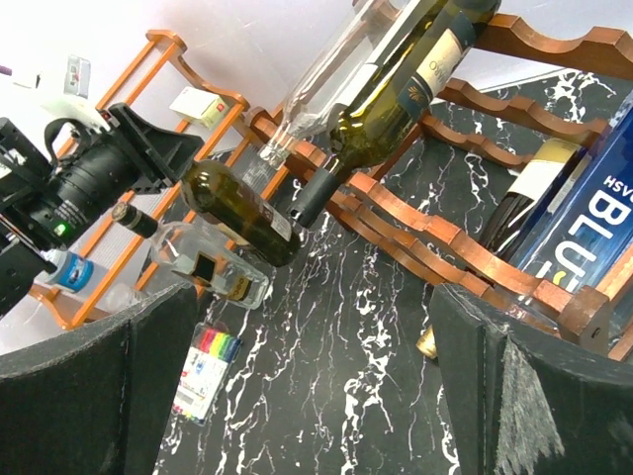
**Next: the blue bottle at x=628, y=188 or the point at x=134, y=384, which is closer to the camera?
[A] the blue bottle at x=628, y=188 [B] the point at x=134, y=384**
B

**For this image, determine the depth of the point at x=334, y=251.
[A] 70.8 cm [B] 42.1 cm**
A

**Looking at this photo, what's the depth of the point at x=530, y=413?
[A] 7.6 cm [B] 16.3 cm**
A

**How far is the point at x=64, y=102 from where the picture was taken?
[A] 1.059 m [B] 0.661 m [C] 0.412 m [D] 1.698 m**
C

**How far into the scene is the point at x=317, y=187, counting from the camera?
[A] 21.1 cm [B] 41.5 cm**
B

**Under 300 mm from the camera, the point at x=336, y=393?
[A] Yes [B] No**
B

